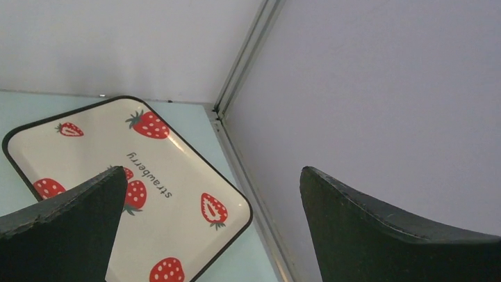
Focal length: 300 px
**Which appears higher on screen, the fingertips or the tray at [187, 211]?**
The fingertips.

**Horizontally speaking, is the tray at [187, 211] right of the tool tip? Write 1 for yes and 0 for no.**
0

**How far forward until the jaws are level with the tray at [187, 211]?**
Approx. 13.5cm.

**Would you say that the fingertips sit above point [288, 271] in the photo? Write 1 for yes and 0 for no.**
1.

